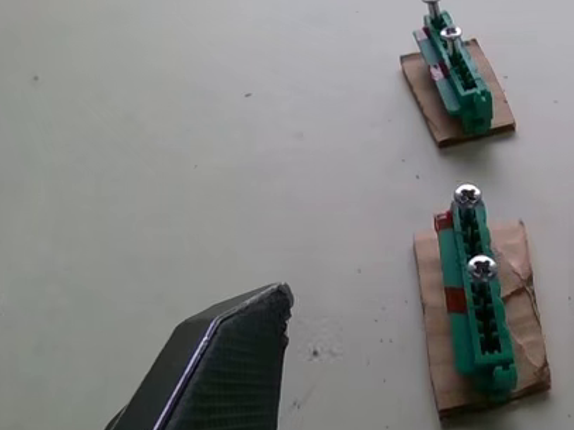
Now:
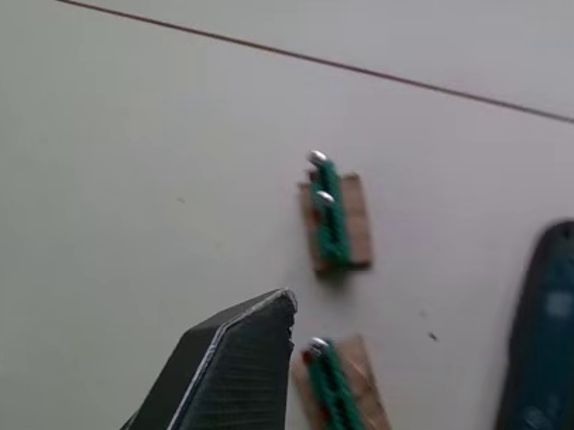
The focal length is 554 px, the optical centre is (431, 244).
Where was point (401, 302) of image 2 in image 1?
[565, 165]
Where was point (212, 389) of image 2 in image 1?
on the gripper
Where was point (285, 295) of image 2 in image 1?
on the gripper
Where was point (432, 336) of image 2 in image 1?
out of view
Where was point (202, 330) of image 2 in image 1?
on the gripper
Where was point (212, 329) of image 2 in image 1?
on the gripper
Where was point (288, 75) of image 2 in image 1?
out of view
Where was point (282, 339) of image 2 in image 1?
on the gripper
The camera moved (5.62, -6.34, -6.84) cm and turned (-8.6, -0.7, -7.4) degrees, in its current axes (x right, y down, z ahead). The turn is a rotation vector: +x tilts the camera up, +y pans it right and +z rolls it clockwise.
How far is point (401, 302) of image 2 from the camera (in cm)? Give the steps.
Same point in image 1: (565, 165)
Lens distortion: small
With the camera's turn undone = (565, 165) rotated by (8.6, 0.7, 7.4) degrees = (591, 97)
Shift in y = 97 - 302 = -205 px
Pixels from centre = 97 - 244 = -147 px
Depth = (focal length × move down - pixels from centre × move ahead) / shift = (554 × (-6.34) - (-147) × (-6.84)) / (-205) = (-3512.36 - 1005.48) / (-205) = -4517.84 / (-205) = 22.0 cm
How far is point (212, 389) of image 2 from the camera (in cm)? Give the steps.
Same point in image 1: it moves with the camera, so can't triangulate
Estimated depth ≈ 7.0 cm
